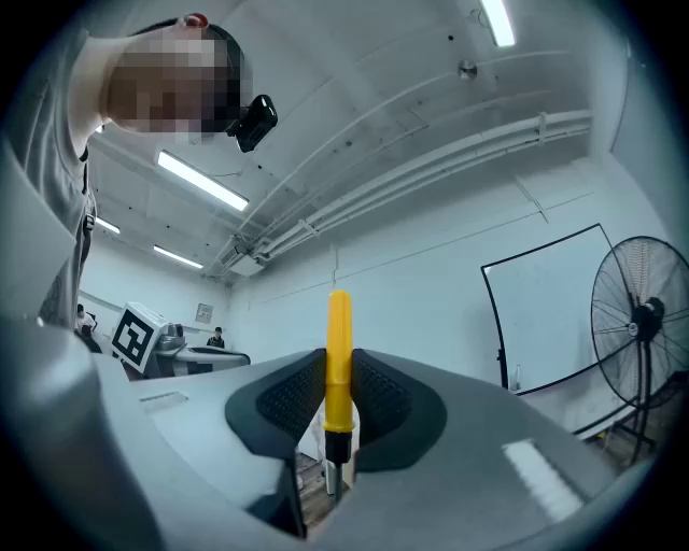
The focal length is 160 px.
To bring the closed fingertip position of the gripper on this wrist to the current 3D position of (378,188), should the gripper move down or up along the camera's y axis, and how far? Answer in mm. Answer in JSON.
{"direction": "up", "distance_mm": 931}

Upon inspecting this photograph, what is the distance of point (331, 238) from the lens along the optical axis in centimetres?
248.4

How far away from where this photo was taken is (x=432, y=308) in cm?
134.2

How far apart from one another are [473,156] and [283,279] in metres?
3.172

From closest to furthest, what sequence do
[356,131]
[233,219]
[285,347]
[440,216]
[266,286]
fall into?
[440,216], [356,131], [285,347], [233,219], [266,286]

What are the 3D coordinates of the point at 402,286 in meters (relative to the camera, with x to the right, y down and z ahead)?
(0.591, 0.149, 1.581)

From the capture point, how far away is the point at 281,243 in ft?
8.284

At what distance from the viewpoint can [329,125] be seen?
1.656m

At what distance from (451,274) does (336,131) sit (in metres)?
2.188

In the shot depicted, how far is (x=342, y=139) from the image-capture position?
185.6 centimetres

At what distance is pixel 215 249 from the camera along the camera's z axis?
130.57 inches

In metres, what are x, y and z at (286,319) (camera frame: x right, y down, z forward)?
(-0.912, 0.760, 2.489)

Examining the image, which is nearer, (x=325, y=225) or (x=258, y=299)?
(x=325, y=225)

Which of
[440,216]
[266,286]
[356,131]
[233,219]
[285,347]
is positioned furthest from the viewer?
[266,286]

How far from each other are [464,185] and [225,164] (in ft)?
10.487

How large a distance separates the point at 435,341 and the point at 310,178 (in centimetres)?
270.5

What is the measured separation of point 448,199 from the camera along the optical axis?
1.553 m

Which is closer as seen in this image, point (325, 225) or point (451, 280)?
point (451, 280)

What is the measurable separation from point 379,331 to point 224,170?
10.079ft

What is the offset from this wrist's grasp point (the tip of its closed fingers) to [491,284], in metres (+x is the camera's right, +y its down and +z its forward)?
(1.002, 0.032, 0.765)

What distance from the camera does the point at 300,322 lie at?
227.5cm

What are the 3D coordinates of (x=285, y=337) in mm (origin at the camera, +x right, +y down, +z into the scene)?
(-900, 1022, 2363)

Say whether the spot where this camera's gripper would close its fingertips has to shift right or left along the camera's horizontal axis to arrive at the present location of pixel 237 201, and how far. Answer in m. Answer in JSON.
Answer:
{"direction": "left", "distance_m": 1.216}

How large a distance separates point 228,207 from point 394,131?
2.843m

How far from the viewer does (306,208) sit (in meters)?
2.633

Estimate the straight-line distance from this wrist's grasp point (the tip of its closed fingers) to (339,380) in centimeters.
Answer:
2.2
